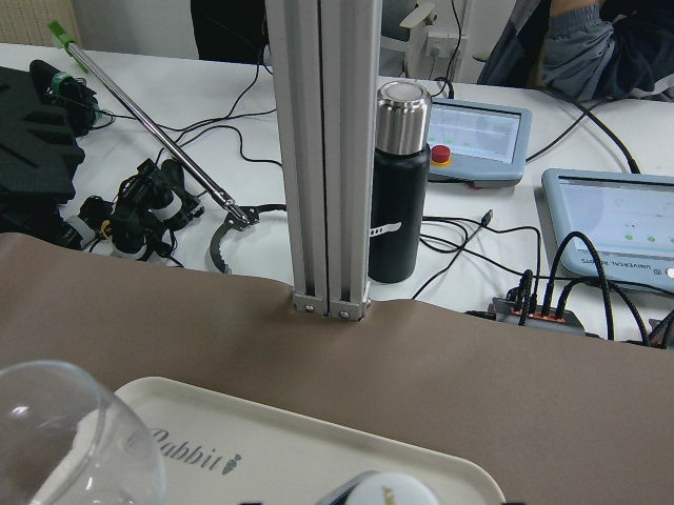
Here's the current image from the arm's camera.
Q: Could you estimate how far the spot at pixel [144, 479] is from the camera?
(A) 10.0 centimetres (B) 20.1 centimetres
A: B
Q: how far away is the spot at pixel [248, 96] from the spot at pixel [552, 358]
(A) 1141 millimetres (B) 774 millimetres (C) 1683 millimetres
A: B
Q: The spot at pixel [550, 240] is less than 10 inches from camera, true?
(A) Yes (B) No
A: B
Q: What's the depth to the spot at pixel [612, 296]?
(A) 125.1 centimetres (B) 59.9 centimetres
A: B
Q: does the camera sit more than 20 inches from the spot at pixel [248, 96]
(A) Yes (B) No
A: A
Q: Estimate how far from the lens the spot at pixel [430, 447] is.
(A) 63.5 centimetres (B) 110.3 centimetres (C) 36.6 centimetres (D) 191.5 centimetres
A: C
